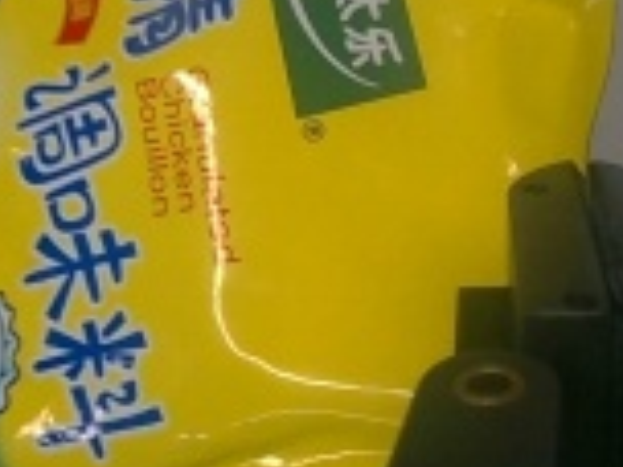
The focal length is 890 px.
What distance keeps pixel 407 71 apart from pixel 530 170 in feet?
0.070

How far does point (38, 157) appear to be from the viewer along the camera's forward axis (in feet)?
0.469

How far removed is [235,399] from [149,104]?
0.157 ft

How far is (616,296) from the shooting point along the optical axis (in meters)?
0.078

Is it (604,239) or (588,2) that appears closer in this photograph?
(604,239)

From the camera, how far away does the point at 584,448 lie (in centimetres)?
7.6

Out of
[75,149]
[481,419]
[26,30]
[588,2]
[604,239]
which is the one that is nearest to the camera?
[481,419]

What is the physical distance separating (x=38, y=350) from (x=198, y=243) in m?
0.035

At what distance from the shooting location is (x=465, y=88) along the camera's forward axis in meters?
0.114

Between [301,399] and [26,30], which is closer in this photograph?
[301,399]

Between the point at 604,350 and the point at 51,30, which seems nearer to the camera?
the point at 604,350

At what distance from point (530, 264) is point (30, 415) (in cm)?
8.7

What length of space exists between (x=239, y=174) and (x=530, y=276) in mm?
51

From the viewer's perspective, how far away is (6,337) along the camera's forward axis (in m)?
0.150

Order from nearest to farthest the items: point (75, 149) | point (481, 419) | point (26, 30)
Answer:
point (481, 419)
point (75, 149)
point (26, 30)

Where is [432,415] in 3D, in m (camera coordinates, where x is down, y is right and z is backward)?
(0.014, 0.009, -0.069)

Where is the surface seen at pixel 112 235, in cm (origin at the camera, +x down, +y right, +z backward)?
(0.0, -2.6, -12.9)

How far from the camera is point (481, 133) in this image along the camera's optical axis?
0.365 ft

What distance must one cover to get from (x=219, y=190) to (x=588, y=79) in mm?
50

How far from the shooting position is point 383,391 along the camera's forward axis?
0.104 m

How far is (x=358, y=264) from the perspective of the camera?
4.39 inches

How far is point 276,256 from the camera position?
116 millimetres

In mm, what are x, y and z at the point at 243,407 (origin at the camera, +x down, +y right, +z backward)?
(20, -7, -109)
